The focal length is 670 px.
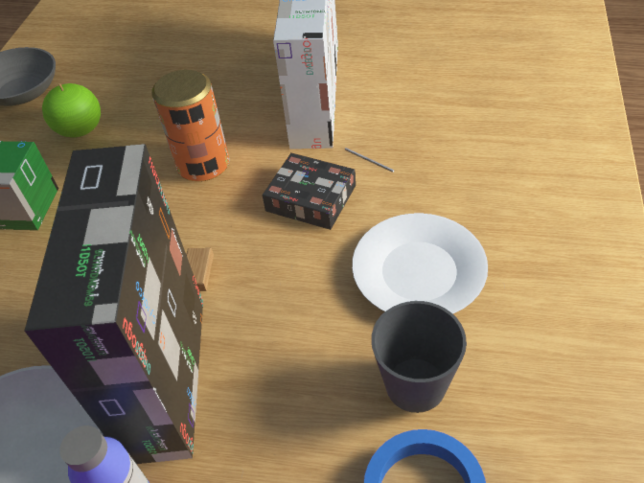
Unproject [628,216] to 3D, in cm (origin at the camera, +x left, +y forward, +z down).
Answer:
(-34.8, 74.9, -2.9)

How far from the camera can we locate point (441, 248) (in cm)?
73.5

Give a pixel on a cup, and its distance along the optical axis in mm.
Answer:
(418,353), 643 mm

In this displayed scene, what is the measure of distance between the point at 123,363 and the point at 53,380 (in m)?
0.194

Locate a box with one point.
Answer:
(310, 191)

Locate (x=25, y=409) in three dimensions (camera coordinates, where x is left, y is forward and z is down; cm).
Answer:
(27.3, 63.9, 15.5)

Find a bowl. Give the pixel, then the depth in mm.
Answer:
[12, 76], 997 mm

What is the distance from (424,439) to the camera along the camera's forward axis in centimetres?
57.6

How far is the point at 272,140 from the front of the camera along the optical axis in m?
0.877

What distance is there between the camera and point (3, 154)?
77.7 centimetres

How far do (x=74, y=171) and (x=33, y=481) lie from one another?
0.279 meters

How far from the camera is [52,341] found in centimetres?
45.3

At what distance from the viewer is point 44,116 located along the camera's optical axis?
0.875 meters

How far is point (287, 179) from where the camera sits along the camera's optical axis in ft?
2.581

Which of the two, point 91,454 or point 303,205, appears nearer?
point 91,454

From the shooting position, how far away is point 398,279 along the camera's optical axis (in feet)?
2.338

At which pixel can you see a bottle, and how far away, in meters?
[98, 458], 0.500 meters

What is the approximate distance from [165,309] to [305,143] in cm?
35.8

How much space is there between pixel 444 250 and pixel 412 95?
279mm
